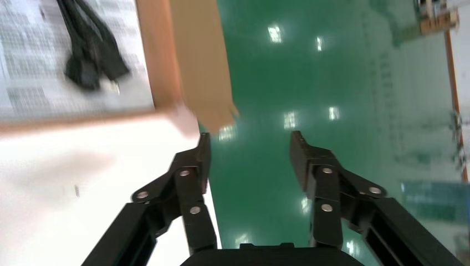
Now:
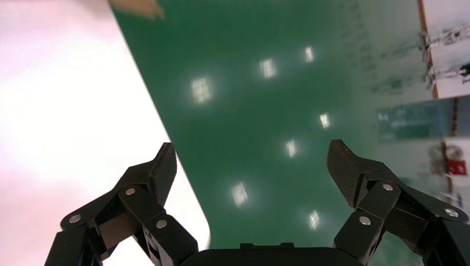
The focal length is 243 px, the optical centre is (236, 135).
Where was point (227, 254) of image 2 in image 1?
on the gripper
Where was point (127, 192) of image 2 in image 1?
on the gripper
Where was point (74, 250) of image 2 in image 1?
on the gripper
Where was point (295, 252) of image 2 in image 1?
on the gripper
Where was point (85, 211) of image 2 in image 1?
on the gripper
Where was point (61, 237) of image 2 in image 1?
on the gripper
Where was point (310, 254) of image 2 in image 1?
on the gripper
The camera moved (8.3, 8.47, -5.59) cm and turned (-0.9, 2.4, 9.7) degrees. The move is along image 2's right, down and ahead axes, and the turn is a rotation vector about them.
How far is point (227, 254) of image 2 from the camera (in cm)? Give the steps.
In image 1: it moves with the camera, so can't triangulate
Depth ≈ 6.8 cm
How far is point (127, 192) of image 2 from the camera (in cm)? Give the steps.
In image 1: it moves with the camera, so can't triangulate
Depth ≈ 9.9 cm
